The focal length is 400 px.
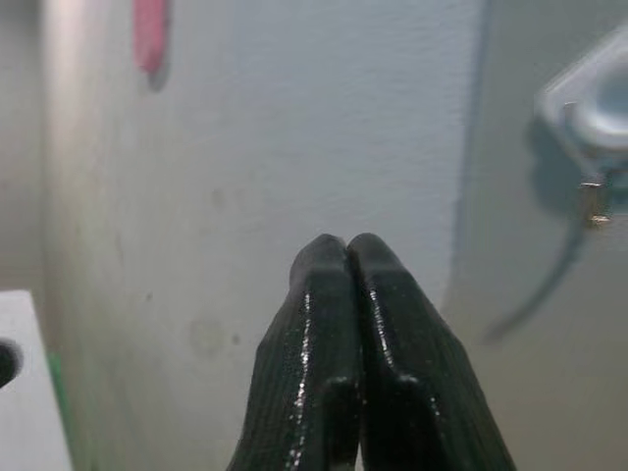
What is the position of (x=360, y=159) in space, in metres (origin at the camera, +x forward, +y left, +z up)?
(0.215, -0.027, 0.039)

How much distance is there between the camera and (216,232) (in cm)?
36.2

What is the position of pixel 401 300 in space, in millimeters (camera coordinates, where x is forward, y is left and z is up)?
(68, -16, -12)

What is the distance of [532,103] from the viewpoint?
0.458 ft

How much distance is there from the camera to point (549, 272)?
5.43 inches

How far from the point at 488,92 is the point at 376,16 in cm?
7.3

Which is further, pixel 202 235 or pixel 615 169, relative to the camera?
pixel 202 235

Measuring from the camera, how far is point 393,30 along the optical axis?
187mm

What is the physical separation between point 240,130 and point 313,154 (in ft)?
0.288

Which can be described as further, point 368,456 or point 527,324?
point 527,324

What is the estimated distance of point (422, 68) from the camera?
0.588ft

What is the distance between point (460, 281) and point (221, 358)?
0.911ft

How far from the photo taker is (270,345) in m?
0.063

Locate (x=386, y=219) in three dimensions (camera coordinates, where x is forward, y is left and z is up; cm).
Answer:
(20.1, -3.8, 0.6)

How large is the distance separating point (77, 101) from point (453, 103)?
0.895m

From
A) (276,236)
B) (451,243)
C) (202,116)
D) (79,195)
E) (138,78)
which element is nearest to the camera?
(451,243)

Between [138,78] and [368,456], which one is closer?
[368,456]

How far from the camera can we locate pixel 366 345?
0.064m

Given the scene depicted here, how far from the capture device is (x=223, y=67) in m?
0.313

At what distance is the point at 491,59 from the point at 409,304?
0.420 feet

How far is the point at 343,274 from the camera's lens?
0.243 feet

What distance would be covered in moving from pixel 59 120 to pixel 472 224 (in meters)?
0.996

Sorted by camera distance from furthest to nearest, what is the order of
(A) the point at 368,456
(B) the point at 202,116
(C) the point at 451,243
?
1. (B) the point at 202,116
2. (C) the point at 451,243
3. (A) the point at 368,456
